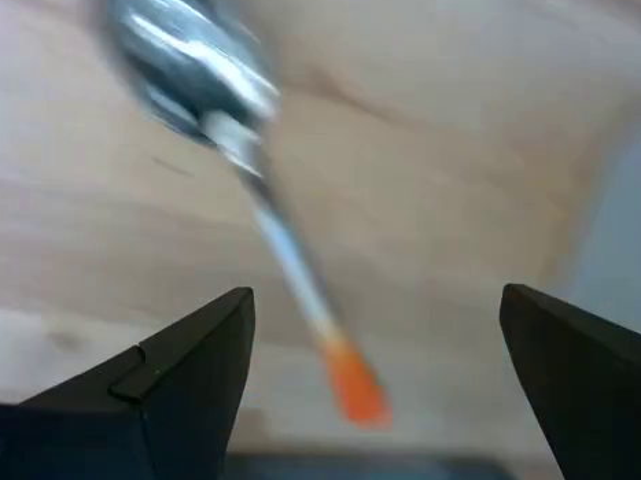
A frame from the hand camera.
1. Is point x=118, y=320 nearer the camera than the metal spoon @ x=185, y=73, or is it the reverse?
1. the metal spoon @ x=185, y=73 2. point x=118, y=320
1. the metal spoon @ x=185, y=73
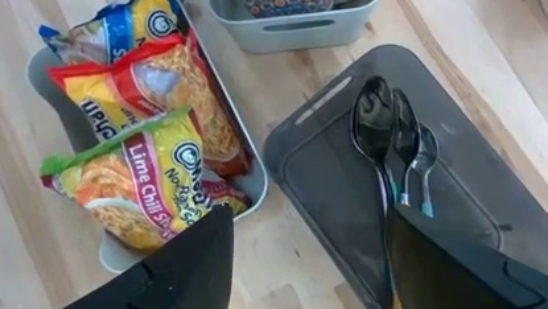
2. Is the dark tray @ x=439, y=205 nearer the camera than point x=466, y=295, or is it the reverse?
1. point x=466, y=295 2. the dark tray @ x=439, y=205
1. point x=466, y=295
